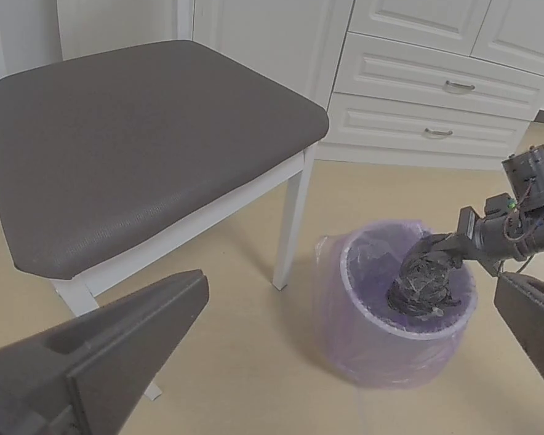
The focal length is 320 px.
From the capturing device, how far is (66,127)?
0.328m

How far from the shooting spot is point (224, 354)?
0.624 meters

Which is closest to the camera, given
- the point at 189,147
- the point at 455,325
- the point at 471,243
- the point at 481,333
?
the point at 189,147

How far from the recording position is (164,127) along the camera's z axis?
1.140 ft

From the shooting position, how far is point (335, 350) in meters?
0.533

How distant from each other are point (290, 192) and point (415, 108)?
61.7 centimetres

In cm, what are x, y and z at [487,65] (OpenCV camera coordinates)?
(65.3, -43.9, 75.1)

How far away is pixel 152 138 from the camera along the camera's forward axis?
0.333m

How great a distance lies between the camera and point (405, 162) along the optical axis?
105.8 cm

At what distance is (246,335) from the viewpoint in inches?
25.68

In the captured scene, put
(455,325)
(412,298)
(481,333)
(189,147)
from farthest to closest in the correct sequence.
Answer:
(481,333), (412,298), (455,325), (189,147)

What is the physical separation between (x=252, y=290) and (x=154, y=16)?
27.41 inches

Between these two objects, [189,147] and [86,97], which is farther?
[86,97]

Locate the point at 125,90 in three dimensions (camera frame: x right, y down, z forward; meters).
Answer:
(-0.199, -0.153, 0.390)

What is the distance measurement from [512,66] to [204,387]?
1.175 meters

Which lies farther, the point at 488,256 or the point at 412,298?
the point at 412,298

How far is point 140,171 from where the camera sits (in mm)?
298

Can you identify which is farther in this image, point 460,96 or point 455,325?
point 460,96

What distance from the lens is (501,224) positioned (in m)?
0.327

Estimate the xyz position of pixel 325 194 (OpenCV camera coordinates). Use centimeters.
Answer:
(15.7, -6.4, 94.3)

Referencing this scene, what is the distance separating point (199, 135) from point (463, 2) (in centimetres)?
80.0

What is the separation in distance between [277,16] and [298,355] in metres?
0.766

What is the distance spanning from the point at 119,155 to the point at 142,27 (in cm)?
61.4
